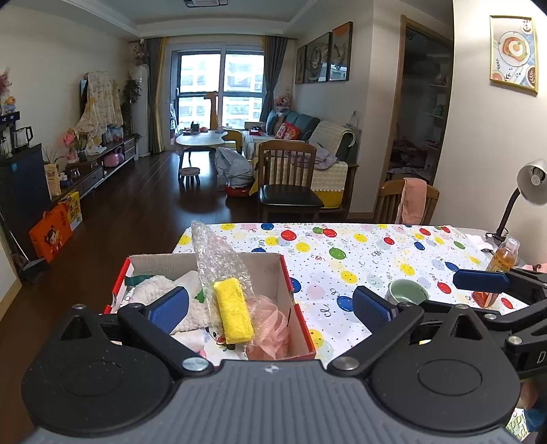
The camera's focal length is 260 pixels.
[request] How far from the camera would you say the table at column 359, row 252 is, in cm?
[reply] 65.8 cm
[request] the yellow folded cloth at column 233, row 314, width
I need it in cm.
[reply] 4.0 cm
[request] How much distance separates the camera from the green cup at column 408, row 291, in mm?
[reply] 446 mm
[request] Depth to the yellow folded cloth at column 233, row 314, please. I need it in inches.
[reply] 12.7 in
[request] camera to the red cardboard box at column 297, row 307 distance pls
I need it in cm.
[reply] 34.2 cm
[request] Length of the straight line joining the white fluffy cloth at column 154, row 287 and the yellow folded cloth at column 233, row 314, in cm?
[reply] 11.0 cm
